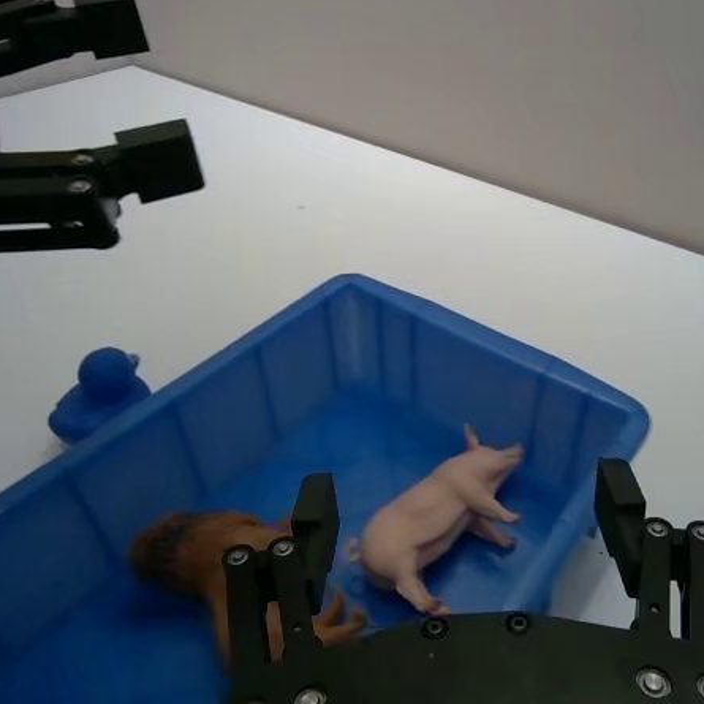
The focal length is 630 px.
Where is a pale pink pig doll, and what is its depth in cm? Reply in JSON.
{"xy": [413, 530], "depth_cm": 26.3}
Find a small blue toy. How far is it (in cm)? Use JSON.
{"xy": [108, 388], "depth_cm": 32.3}
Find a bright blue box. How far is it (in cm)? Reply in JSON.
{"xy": [358, 386], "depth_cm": 36.2}
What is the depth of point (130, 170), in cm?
16.4
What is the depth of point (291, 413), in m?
0.330
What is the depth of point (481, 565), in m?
0.282
